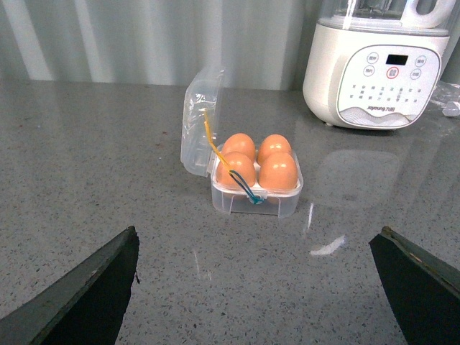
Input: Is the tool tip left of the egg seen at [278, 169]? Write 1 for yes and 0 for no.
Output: 1
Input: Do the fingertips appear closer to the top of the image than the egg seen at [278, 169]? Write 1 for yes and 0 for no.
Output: 0.
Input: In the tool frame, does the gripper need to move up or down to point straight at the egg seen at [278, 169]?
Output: Down.
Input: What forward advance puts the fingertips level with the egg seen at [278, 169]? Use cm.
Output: 18.0 centimetres.
